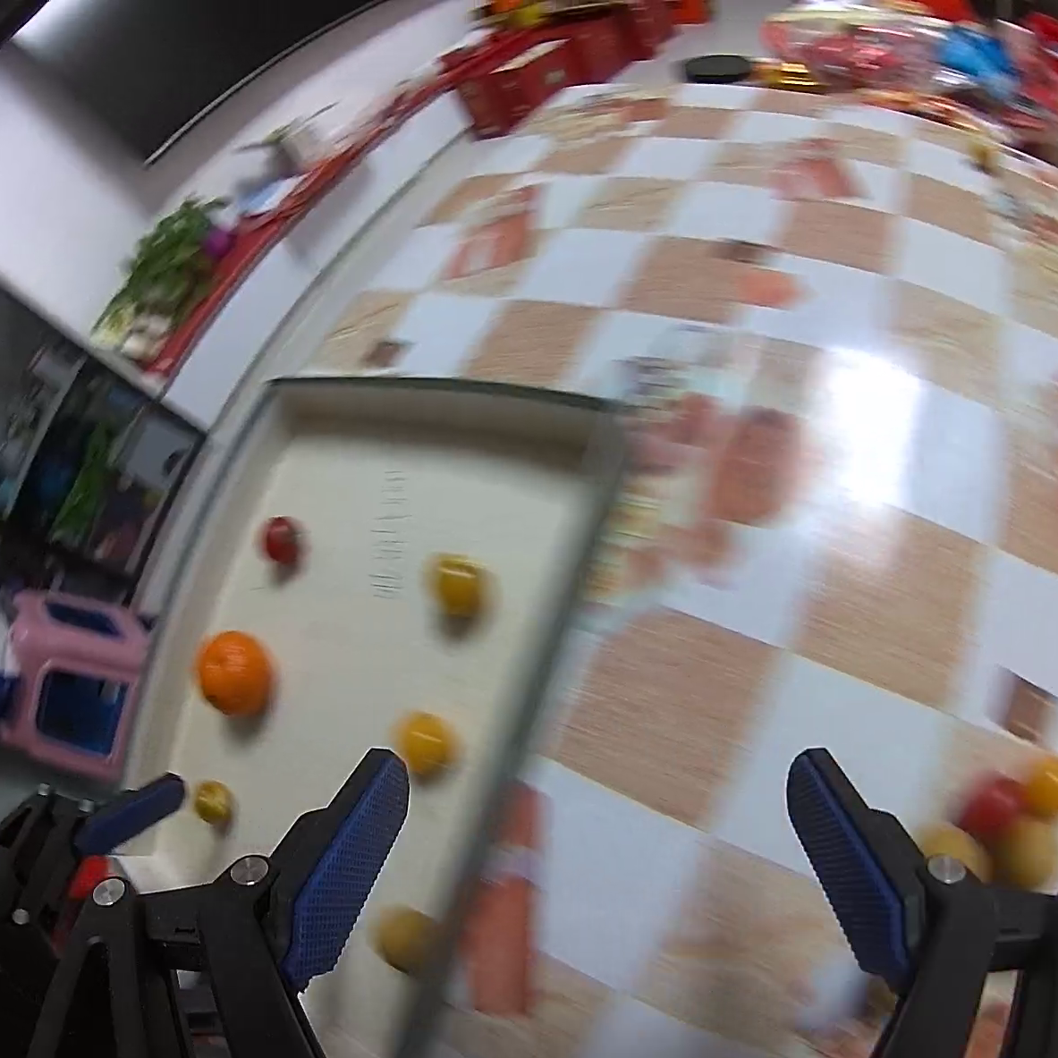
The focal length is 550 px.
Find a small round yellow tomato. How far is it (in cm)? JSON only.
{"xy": [422, 736], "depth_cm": 18.0}
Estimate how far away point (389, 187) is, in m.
1.25
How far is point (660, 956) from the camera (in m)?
0.16
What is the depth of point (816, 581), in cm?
17.9
